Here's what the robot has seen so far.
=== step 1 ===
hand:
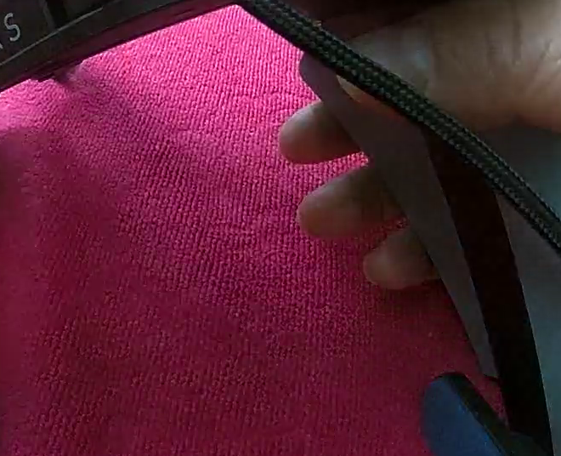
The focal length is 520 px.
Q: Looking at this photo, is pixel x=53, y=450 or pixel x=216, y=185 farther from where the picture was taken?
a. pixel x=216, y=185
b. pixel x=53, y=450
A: a.
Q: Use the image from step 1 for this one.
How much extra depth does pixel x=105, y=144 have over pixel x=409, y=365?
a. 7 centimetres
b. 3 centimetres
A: b.
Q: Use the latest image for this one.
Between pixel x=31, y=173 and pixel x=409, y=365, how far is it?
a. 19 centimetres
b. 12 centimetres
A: b.
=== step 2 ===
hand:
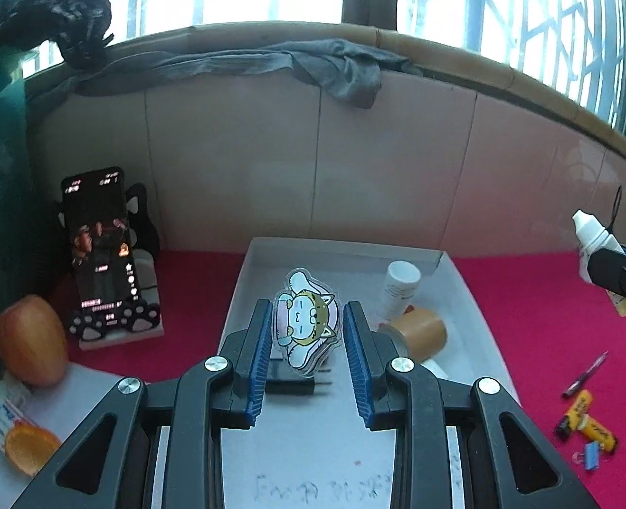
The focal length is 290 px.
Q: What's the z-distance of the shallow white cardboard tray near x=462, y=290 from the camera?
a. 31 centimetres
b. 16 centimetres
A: a.
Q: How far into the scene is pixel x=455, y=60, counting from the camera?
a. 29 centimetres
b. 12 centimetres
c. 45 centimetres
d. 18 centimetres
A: a.
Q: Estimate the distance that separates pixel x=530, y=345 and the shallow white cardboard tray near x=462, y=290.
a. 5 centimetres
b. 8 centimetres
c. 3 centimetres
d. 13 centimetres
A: d.
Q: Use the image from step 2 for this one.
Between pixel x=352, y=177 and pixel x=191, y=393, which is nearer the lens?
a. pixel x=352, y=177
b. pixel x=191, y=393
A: b.
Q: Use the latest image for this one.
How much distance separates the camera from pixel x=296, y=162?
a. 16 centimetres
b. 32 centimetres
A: b.
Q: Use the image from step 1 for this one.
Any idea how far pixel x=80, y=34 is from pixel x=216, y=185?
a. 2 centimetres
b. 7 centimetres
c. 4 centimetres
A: b.
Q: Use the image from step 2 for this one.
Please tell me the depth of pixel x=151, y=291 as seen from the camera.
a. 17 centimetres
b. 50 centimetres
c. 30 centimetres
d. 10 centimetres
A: c.
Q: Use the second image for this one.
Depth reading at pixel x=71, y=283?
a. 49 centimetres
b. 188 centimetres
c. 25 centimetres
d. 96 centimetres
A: c.
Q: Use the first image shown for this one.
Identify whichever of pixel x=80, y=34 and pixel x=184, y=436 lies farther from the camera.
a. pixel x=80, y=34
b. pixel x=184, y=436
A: b.
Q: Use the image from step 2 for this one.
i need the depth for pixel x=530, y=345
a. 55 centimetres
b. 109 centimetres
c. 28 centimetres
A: c.
